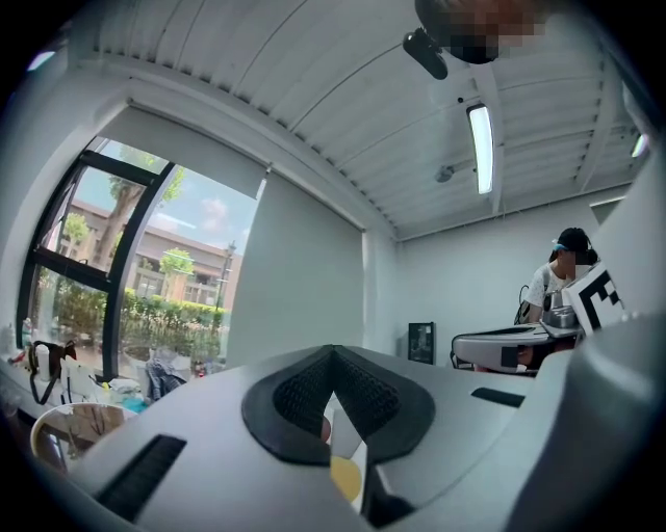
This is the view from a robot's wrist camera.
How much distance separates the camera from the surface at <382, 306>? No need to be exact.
2.2 m from the camera.
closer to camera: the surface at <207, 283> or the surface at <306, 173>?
The nearer one is the surface at <207, 283>.
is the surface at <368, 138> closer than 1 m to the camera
No
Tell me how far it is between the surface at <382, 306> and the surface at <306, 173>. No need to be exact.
My estimate is 2.0 m.
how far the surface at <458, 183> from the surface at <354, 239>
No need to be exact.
Straight line: 1.7 m.
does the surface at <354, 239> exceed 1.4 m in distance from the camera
Yes
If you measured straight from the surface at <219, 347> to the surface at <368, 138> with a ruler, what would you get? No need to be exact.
Close to 2.4 m.
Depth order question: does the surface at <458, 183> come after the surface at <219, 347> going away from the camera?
Yes
